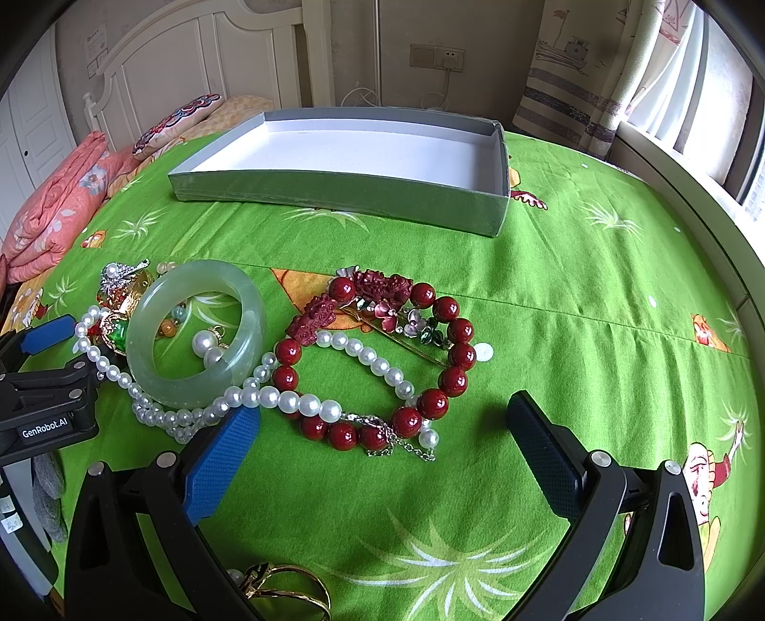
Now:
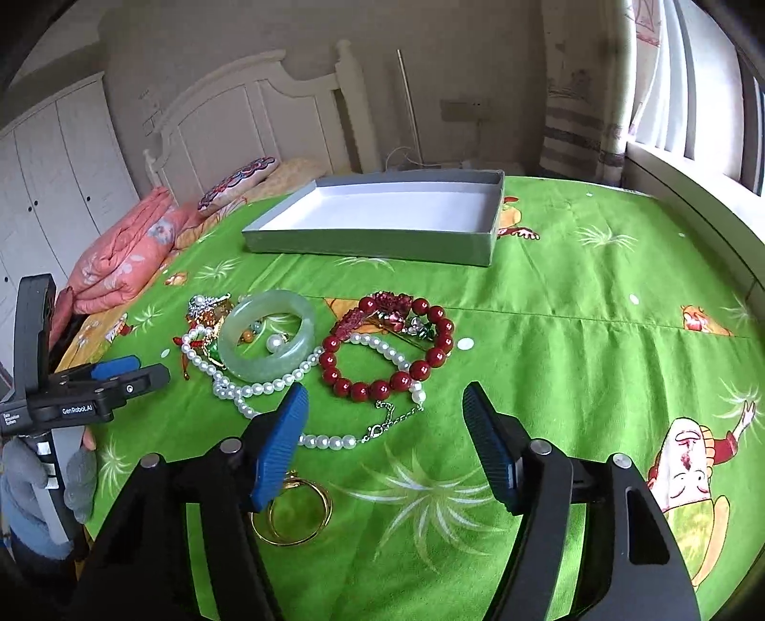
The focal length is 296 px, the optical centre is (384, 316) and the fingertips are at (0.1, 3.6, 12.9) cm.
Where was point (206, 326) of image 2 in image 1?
[115, 309]
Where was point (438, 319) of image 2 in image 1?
[451, 319]
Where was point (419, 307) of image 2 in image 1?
[421, 298]
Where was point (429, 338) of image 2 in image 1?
[436, 343]
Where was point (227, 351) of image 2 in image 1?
[139, 360]
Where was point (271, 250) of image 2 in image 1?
[202, 198]
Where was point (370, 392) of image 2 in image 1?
[359, 437]
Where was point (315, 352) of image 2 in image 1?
[265, 362]
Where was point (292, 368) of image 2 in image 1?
[233, 388]
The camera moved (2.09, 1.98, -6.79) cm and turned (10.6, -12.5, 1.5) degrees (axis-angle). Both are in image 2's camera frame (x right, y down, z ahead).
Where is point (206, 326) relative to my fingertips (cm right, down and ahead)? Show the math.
In image 1: (115, 309)
Lens distortion: large, but it mostly cancels out here
Corrected for the turn = (115, 309) rotated by (-10.6, 12.5, -1.5) degrees = (213, 367)
Parallax in y = 367 - 326 = 41 px
Pixels from centre = 367 - 316 = 51 px
Depth = (focal length * move down - pixels from centre * move ahead) / parallax = (296 * 1.98 - 51 * (-6.79)) / 41 = (586.08 - (-346.29)) / 41 = 932.37 / 41 = 22.7 cm
Right of the camera ≈ -15.7 cm
Down from the camera ≈ 0.9 cm
Offset = (right, down, depth) - fingertips = (-15.7, 0.9, 22.7) - (0.1, 3.6, 12.9) = (-15.8, -2.7, 9.8) cm
If I closed now, would that point be between the fingertips? no
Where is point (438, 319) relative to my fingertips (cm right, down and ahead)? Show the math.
In image 1: (451, 319)
Lens distortion: small
Corrected for the turn = (451, 319) rotated by (-10.6, 12.5, -1.5) degrees = (527, 374)
Parallax in x = 527 - 438 = 89 px
Pixels from centre = 527 - 384 = 143 px
Depth = (focal length * move right - pixels from centre * move ahead) / parallax = (296 * 2.09 - 143 * (-6.79)) / 89 = (618.64 - (-970.97)) / 89 = 1589.61 / 89 = 17.9 cm
Right of the camera = (x - centre x) * depth / focal length = (438 - 384) * 17.9 / 296 = 3.3 cm
Down from the camera = (y - centre y) * depth / focal length = (319 - 316) * 17.9 / 296 = 0.2 cm
Offset = (right, down, depth) - fingertips = (3.3, 0.2, 17.9) - (0.1, 3.6, 12.9) = (3.2, -3.4, 5.0) cm
If I closed now, would that point be between the fingertips? no
